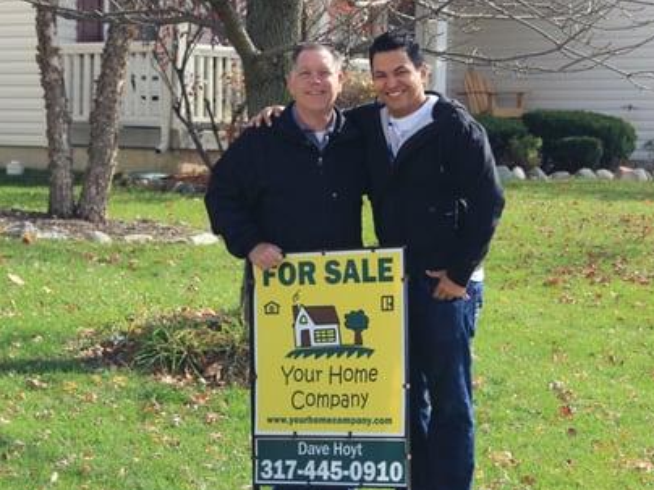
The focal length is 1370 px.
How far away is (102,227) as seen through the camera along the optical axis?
41.6 ft

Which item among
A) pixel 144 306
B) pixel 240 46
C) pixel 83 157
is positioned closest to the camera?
pixel 240 46

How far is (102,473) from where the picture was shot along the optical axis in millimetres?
6339

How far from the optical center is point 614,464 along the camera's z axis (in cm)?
695

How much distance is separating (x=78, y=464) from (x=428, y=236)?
6.77 feet

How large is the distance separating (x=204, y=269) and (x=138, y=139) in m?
7.80

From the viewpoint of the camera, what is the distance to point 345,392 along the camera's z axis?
5697 mm

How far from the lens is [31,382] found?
24.4 feet

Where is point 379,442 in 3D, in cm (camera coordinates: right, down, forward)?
(22, 81, 562)

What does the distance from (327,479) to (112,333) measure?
2997 mm

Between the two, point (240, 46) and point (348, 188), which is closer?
point (348, 188)

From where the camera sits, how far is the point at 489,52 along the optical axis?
2393 cm

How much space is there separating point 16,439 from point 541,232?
26.7 feet

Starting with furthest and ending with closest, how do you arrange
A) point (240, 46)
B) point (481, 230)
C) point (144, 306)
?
1. point (144, 306)
2. point (240, 46)
3. point (481, 230)

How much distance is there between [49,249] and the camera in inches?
433

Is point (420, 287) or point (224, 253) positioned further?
point (224, 253)

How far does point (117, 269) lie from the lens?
10528 mm

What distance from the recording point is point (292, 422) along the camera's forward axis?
5.80 m

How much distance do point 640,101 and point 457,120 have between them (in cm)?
1830

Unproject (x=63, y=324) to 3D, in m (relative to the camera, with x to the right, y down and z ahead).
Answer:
(-1.66, 0.50, 8.65)

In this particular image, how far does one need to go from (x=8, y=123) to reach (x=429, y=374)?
15414 millimetres

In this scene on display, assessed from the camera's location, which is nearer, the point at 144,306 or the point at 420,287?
the point at 420,287

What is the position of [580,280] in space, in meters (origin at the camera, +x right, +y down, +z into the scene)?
(2.18, 0.31, 11.72)
